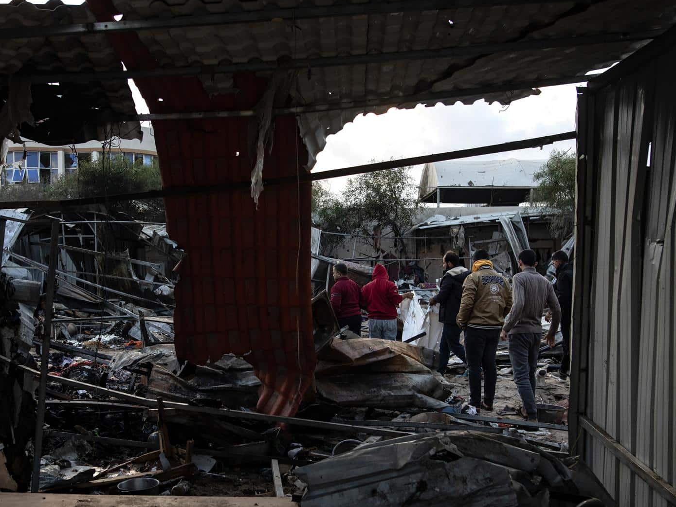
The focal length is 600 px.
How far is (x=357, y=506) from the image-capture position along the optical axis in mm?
3126

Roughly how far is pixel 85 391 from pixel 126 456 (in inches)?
64.1

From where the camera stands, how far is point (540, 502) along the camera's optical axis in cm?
346

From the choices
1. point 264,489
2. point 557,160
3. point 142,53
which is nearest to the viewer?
point 142,53

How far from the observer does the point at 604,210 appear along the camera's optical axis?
14.4 feet

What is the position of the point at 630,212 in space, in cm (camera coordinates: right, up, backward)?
(182, 25, -392)

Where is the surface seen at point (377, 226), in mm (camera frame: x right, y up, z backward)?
(1804, 1248, -28383)

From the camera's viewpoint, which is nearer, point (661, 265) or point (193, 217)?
point (661, 265)

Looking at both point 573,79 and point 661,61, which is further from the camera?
point 573,79

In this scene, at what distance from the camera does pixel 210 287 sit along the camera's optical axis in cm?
556

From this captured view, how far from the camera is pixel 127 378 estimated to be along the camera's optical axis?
24.5ft

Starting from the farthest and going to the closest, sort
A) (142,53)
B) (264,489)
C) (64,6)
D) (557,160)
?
(557,160) > (264,489) > (142,53) > (64,6)

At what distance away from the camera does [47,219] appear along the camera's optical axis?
13.5 ft

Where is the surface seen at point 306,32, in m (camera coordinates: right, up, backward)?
(-0.20, 1.37, -3.77)

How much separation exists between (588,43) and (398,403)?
14.3 feet

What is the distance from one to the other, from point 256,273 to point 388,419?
7.66 ft

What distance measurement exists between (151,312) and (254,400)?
36.9 ft

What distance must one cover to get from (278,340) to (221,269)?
87 centimetres

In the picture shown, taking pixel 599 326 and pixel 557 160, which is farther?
pixel 557 160

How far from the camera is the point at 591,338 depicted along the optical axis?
14.9ft

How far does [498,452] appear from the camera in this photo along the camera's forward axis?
11.3 ft

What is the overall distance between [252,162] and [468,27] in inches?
79.3

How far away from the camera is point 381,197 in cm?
2876
